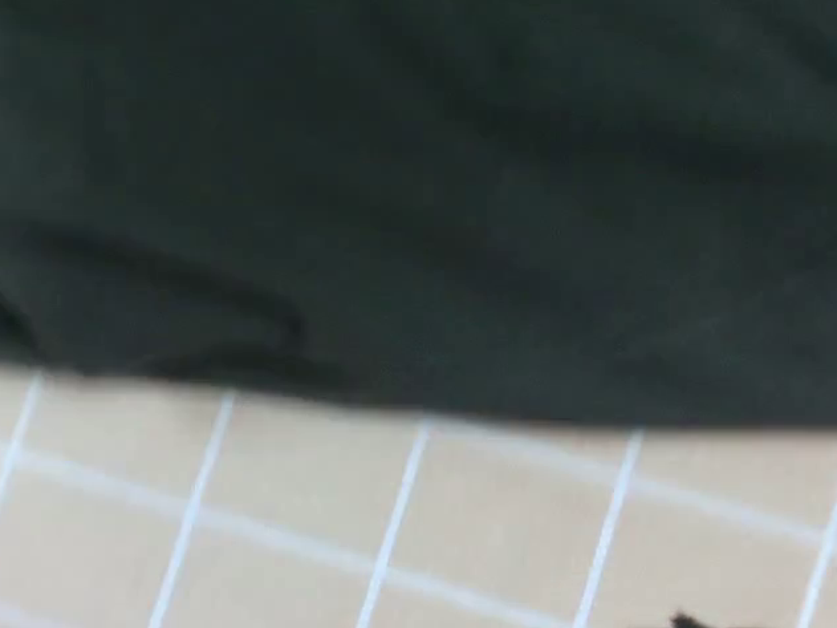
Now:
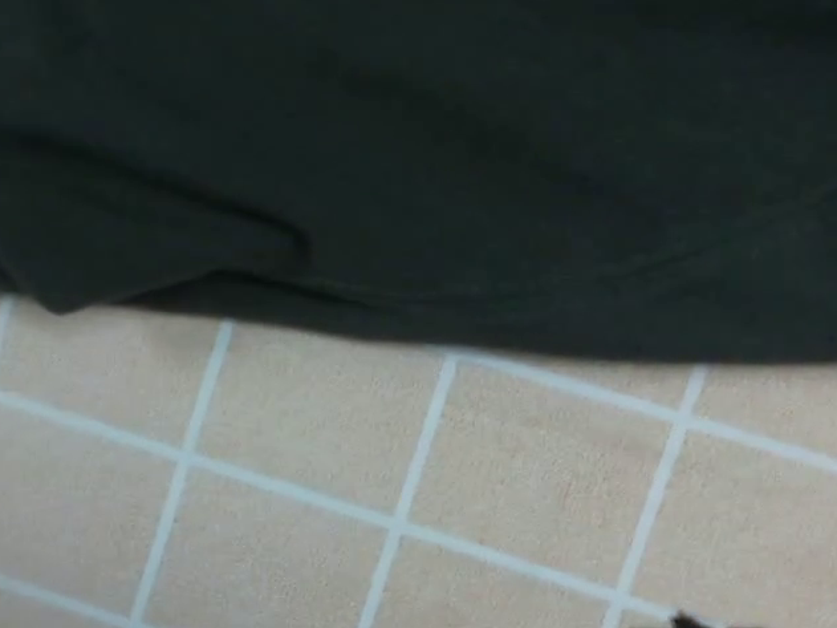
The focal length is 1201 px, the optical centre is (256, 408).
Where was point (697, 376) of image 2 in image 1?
[633, 445]
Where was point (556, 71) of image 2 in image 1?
[510, 184]
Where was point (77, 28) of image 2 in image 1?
[108, 143]
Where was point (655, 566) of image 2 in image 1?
[608, 603]
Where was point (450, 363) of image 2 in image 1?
[422, 435]
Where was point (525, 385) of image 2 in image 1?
[490, 447]
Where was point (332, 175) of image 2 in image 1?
[323, 266]
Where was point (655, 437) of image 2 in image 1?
[601, 494]
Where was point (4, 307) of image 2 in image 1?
[36, 380]
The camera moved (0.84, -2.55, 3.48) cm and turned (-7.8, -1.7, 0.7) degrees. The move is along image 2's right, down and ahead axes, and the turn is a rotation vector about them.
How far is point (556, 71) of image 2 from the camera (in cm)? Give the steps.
Same point in image 1: (510, 184)
Lens distortion: small
With the camera's turn undone = (510, 184) rotated by (7.8, 1.7, -0.7) degrees = (554, 4)
Parallax in y = 4 - 71 = -67 px
Pixels from centre = 4 - 408 = -404 px
Depth = (focal length * move down - pixels from centre * move ahead) / parallax = (1201 * (-2.55) - (-404) * 3.48) / (-67) = (-3062.55 - (-1405.92)) / (-67) = -1656.63 / (-67) = 24.7 cm
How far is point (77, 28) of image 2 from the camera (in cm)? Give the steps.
Same point in image 1: (108, 143)
Lens distortion: small
With the camera's turn undone = (108, 143) rotated by (7.8, 1.7, -0.7) degrees = (134, -32)
Parallax in y = -32 - 28 = -60 px
Pixels from centre = -32 - 408 = -440 px
Depth = (focal length * move down - pixels from centre * move ahead) / parallax = (1201 * (-2.55) - (-440) * 3.48) / (-60) = (-3062.55 - (-1531.2)) / (-60) = -1531.35 / (-60) = 25.5 cm
